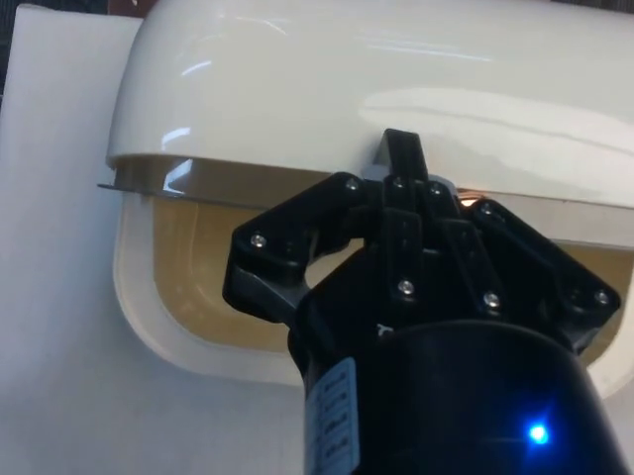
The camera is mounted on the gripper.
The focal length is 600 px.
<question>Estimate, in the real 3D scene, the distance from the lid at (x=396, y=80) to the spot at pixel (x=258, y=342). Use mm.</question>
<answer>224 mm</answer>
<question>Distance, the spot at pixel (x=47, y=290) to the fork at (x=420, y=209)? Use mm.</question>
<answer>I can't tell, because I don't see any fork.</answer>
